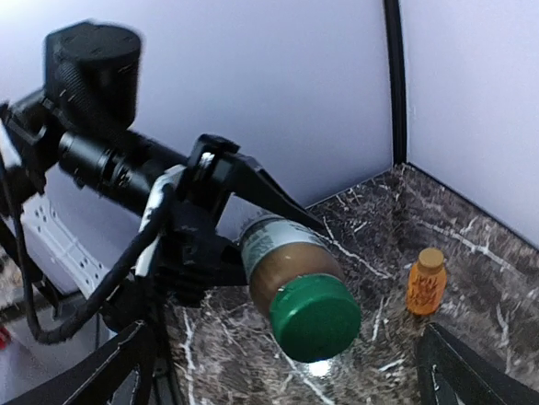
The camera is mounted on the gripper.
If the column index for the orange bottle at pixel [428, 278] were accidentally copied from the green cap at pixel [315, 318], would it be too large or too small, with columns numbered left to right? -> too small
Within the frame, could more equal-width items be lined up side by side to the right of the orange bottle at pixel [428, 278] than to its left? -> no
